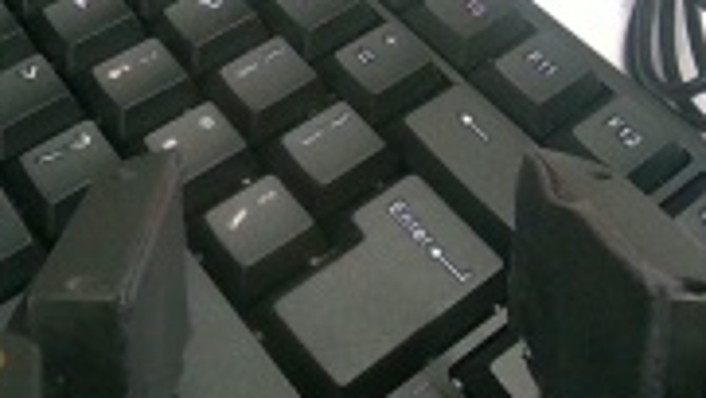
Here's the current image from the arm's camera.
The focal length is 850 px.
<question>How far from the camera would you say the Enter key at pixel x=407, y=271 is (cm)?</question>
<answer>13.3 cm.</answer>
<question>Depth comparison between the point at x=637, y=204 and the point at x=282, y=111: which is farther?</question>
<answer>The point at x=282, y=111.</answer>
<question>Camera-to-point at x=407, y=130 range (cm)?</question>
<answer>14.7 cm.</answer>
